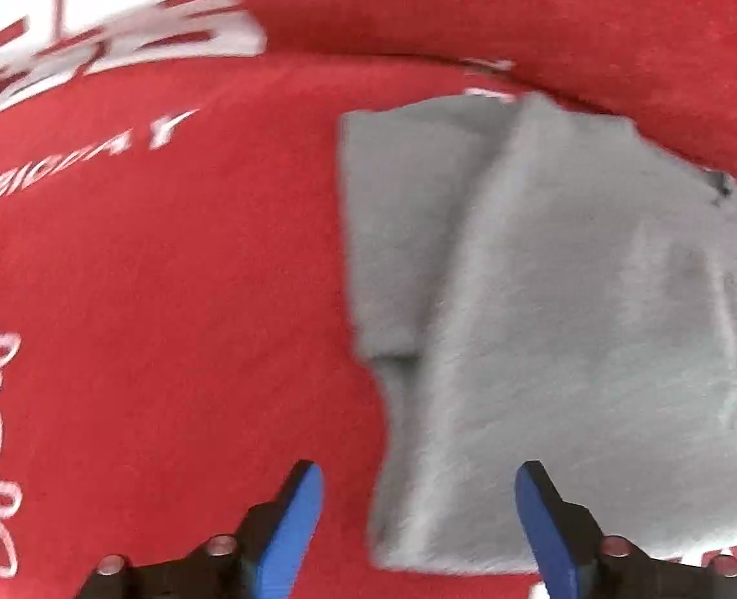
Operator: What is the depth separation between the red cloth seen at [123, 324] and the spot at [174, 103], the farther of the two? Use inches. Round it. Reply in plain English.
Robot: It's 2 inches deeper.
